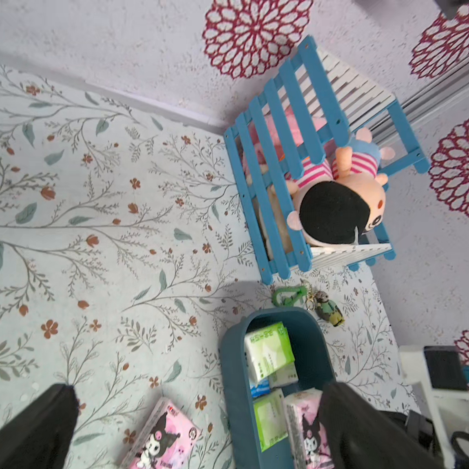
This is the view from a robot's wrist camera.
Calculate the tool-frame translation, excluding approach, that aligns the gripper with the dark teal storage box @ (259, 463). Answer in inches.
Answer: right by 2.3 inches, down by 9.8 inches
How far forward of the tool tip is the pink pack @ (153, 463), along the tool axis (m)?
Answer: about 0.088 metres
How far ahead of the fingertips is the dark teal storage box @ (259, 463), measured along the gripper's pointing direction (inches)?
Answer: about 4.0 inches
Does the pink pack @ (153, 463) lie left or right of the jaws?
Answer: left
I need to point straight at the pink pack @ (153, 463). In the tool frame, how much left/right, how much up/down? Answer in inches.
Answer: left by 2.1 inches, down by 8.6 inches
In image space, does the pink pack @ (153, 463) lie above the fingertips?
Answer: no
